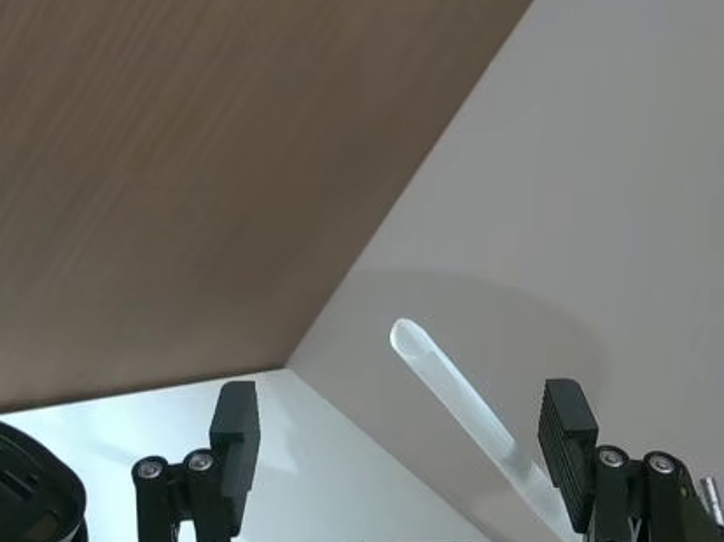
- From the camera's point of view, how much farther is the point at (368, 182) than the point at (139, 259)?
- 241 millimetres more distance.
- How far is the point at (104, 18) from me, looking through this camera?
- It's 329 millimetres away.
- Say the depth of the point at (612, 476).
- 152 millimetres or so.
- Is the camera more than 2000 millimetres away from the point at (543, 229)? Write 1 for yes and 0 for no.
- 0
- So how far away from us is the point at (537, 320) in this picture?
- About 743 millimetres from the camera.
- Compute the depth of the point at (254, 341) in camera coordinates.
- That's 738 millimetres.
